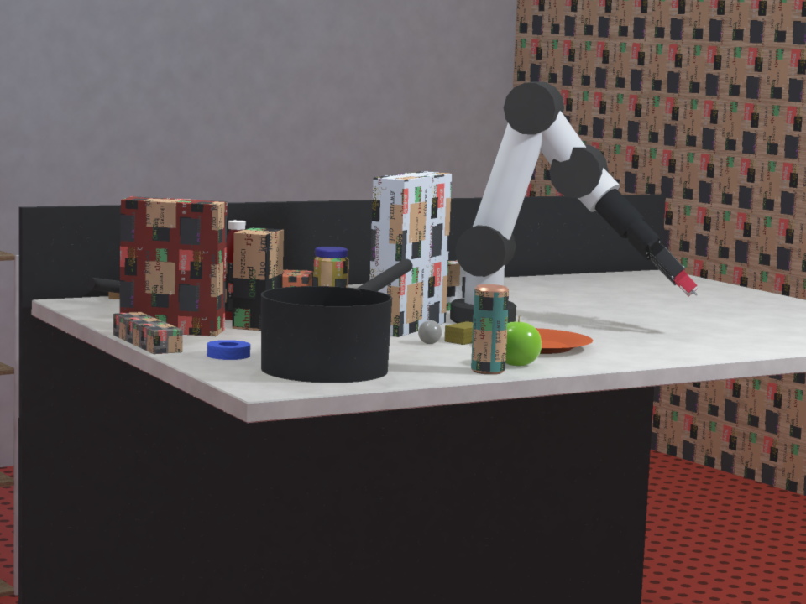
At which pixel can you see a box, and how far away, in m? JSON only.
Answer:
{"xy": [148, 333], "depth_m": 2.730}

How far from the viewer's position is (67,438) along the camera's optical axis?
10.822ft

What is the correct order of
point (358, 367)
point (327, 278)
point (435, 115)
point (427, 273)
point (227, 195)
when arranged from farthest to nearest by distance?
point (435, 115)
point (227, 195)
point (327, 278)
point (427, 273)
point (358, 367)

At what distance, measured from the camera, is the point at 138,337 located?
2.765 meters

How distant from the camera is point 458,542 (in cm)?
379.8

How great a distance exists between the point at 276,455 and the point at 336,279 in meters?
0.478

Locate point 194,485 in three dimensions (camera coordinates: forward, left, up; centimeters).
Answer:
(345.0, 41.7, -36.7)

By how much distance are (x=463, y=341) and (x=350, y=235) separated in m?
0.710

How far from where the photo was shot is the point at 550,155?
3073 millimetres

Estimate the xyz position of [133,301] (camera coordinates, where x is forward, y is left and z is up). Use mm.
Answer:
(2898, 452, 1)

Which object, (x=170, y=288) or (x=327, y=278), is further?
(x=327, y=278)

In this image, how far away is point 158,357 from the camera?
105.88 inches

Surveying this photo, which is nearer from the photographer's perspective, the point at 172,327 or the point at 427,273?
the point at 172,327

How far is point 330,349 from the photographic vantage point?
8.324 ft

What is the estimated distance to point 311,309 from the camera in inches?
99.49

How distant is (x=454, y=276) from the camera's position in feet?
10.631

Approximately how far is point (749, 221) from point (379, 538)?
249.9 centimetres

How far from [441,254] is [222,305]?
40.8cm
